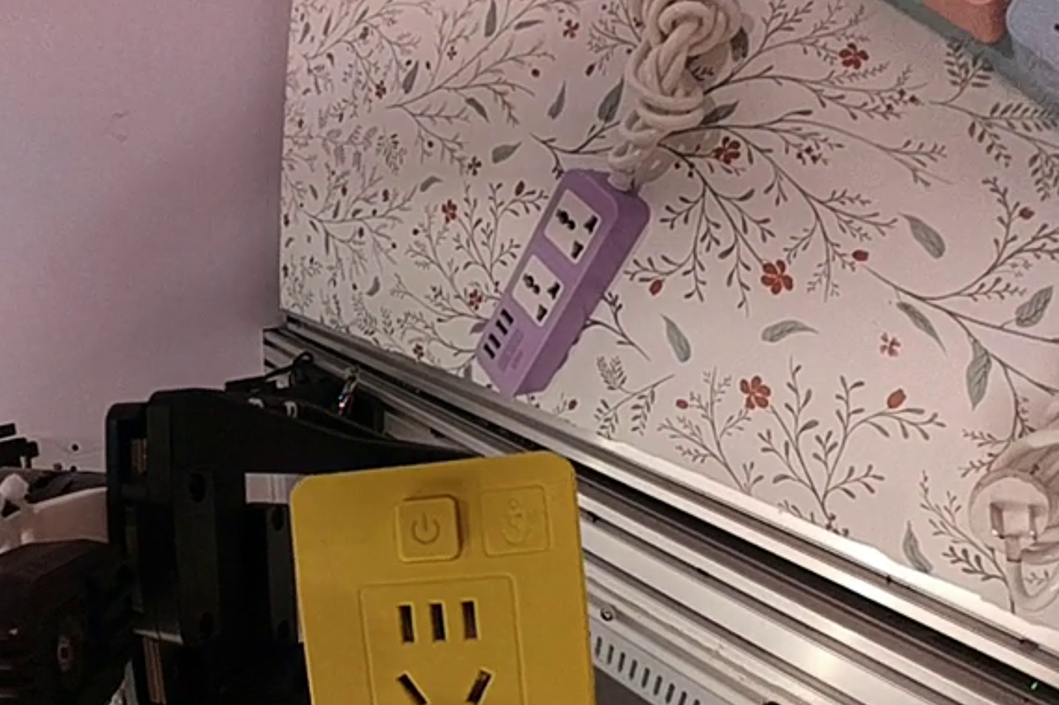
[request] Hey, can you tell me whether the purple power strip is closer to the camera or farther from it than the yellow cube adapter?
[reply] farther
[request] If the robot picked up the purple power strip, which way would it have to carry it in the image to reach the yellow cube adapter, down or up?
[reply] down
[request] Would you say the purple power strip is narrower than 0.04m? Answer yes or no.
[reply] no
